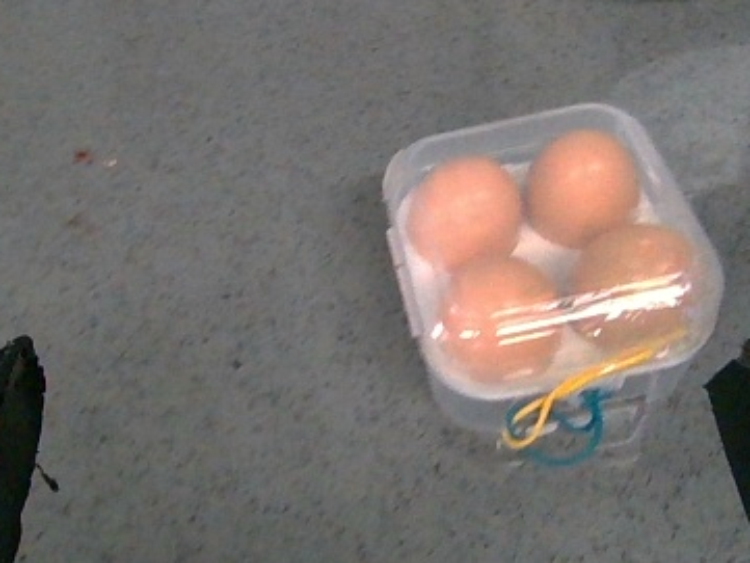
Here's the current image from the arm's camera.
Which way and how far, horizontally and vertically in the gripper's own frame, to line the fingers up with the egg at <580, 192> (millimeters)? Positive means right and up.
91, -77
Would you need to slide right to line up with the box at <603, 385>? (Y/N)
Y
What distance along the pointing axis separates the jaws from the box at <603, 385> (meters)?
0.125
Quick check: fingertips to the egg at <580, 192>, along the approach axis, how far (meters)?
0.179
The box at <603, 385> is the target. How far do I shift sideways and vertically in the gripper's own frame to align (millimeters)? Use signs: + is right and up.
90, -119
